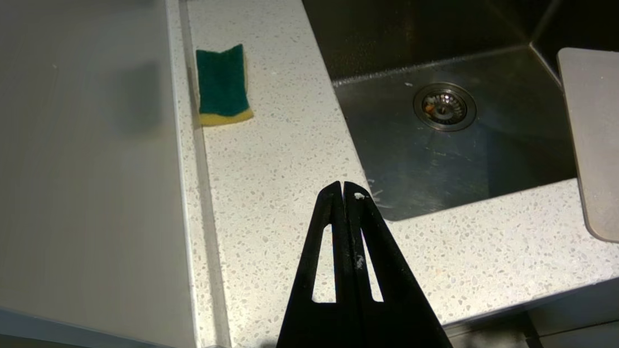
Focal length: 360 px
I'm curious how wide the sponge at (222, 86) is. Tell me briefly.
Something like 5.2 cm.

Tell me how far it is between the sponge at (222, 86) and the cutting board at (614, 144). Tell me briefly.
Roughly 43.9 cm.

